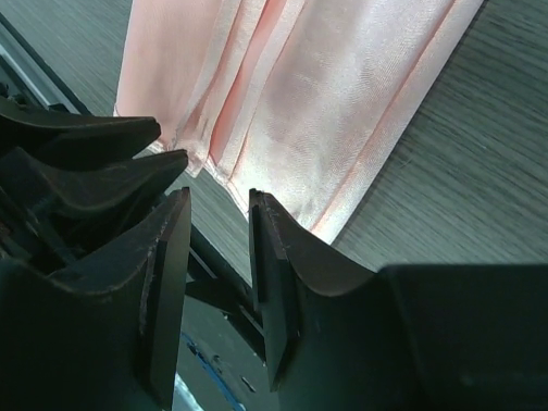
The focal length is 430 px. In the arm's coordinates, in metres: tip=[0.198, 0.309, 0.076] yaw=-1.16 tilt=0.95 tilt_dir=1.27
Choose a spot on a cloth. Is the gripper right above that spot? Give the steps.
Cloth: at (299, 15)
Spot straight below the gripper: (310, 167)
Error right in the image ≈ -0.012 m
Error up in the image ≈ 0.062 m
Image right, in the arm's axes = (cos(yaw), sin(yaw)) = (cos(-1.16), sin(-1.16)) = (0.399, -0.917)
Image up, in the arm's axes = (-sin(yaw), cos(yaw)) = (0.917, 0.399)
Move = error right · image right + error up · image up = -0.012 · (0.399, -0.917) + 0.062 · (0.917, 0.399) = (0.052, 0.036) m
Goal = tip + move = (0.198, 0.309) + (0.052, 0.036) = (0.250, 0.345) m
Distance to move = √(0.052² + 0.036²) = 0.063 m
Lined up (within 0.02 m)? 0.063 ≥ 0.02, so no
